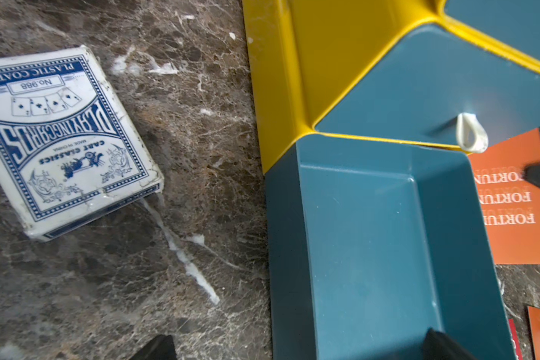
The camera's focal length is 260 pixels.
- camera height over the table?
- about 7.4 inches
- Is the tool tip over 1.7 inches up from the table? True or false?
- true
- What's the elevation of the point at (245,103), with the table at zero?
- about 0.0 inches
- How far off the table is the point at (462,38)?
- about 5.9 inches
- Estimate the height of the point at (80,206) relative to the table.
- about 0.7 inches
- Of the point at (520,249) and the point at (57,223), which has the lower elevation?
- the point at (57,223)
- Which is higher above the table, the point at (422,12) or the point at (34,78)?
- the point at (422,12)
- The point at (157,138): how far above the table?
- about 0.0 inches
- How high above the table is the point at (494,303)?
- about 2.4 inches
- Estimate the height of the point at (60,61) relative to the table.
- about 0.8 inches
